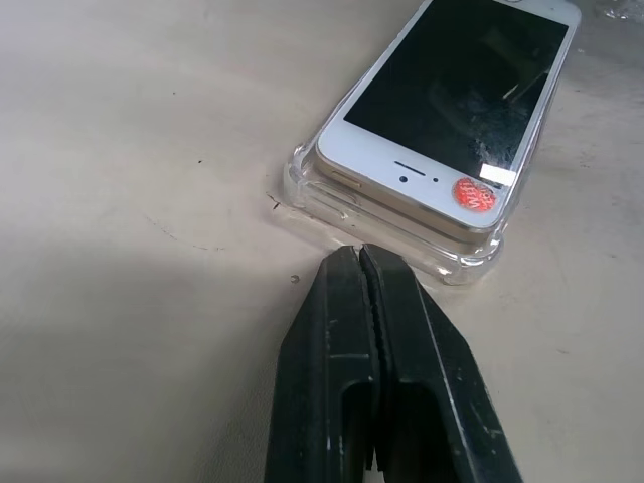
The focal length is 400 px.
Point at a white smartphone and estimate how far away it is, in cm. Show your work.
Position in the image: (447, 97)
Edges: (380, 58), (536, 131)
Apparent size = sqrt((536 - 380)^2 + (131 - 58)^2) = 172 px
Actual size ≈ 5.6 cm
Distance = focal length * actual size / apparent size = 400 * 5.6 / 172 = 13.0 cm
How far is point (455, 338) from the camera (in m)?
0.067
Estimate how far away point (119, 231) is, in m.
0.100
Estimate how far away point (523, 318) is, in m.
0.095
